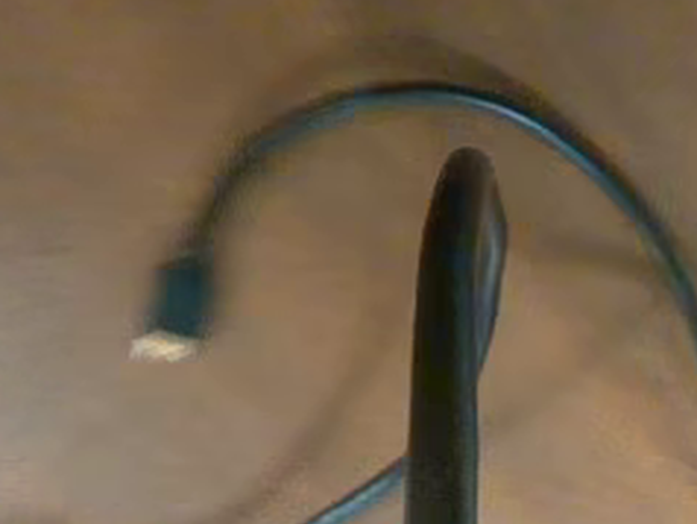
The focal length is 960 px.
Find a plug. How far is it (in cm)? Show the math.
Pixel: (171, 335)
Endpoints: (160, 359), (200, 252)
Apparent span = sqrt((200 - 160)^2 + (359 - 252)^2) = 114 px
Real span: about 3.4 cm
Distance from the camera = focal length * real span / apparent span = 960 * 3.4 / 114 = 28.6 cm
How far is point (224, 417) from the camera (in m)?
0.29
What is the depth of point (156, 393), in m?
0.28
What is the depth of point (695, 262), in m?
0.30
